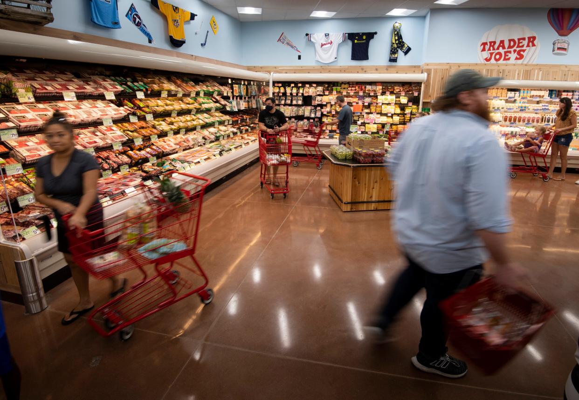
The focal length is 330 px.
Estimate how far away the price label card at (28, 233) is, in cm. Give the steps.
Edges: (21, 236), (38, 228)
Actual span ≈ 17.1 cm
Apparent span = √((38 - 21)² + (236 - 228)²) = 19 px
Depth = focal length × actual span / apparent span = 330 × 17.1 / 19 = 297.0 cm
